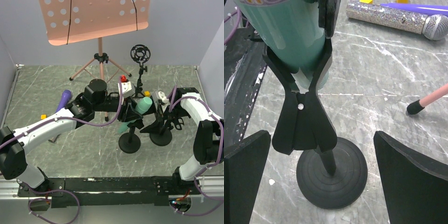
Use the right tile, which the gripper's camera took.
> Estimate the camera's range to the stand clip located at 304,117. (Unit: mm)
125
